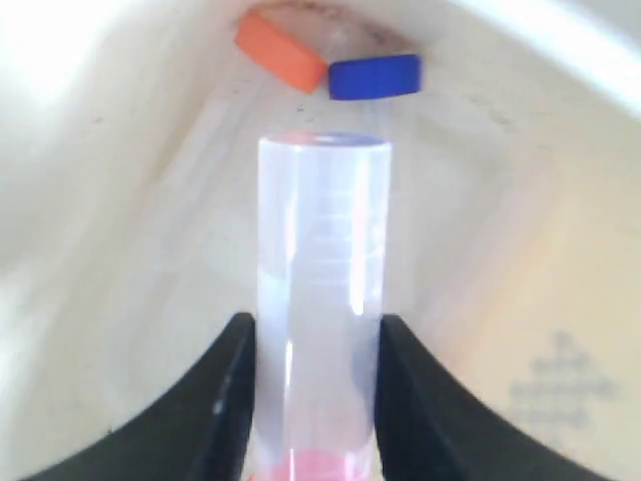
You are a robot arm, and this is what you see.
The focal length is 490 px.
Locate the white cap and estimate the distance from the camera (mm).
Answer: There isn't a white cap in this view.
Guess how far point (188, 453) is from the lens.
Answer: I'd say 64 millimetres.
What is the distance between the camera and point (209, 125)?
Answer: Roughly 203 millimetres from the viewpoint.
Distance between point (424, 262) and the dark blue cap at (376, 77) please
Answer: I'd say 93 millimetres.
